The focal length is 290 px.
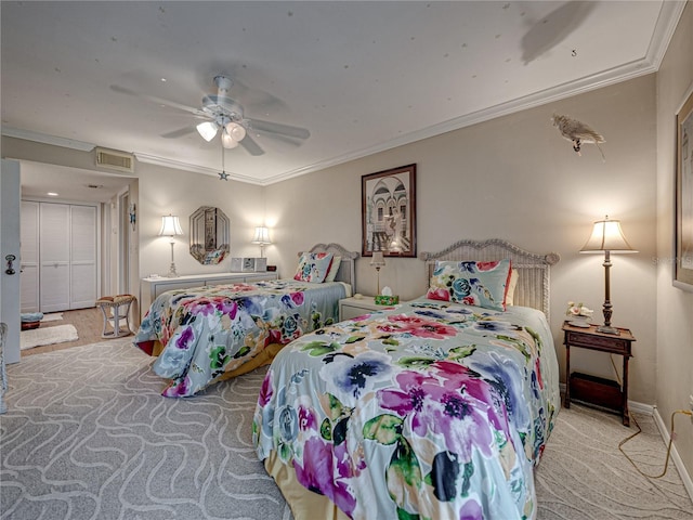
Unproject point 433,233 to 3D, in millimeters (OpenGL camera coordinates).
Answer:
(1011, 308, -3375)

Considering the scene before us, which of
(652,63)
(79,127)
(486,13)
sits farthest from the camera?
(79,127)

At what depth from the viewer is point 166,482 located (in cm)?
157

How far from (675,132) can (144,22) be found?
3288 mm

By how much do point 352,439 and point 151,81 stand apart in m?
2.97

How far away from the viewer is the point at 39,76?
7.62 ft

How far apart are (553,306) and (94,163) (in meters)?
5.59

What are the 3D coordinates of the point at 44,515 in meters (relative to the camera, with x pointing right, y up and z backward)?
(-1.42, -1.20, -1.37)

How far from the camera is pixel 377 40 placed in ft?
6.40

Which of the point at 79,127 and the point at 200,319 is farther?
the point at 79,127

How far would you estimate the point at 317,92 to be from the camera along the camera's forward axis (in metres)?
2.57

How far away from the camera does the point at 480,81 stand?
7.93 feet

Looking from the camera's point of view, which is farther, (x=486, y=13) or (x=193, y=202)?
(x=193, y=202)

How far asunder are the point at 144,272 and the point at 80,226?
3362mm

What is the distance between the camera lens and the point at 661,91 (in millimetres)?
2074

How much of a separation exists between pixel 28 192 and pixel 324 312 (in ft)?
19.6

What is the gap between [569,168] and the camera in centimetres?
251

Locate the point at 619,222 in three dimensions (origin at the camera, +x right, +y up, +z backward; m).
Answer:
(2.14, 0.29, -2.28)

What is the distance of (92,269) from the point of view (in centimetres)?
629

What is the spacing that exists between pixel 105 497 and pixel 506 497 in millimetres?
1860

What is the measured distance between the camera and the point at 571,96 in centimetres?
250

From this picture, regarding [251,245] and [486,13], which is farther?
[251,245]

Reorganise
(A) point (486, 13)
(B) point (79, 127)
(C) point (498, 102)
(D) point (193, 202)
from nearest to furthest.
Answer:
1. (A) point (486, 13)
2. (C) point (498, 102)
3. (B) point (79, 127)
4. (D) point (193, 202)
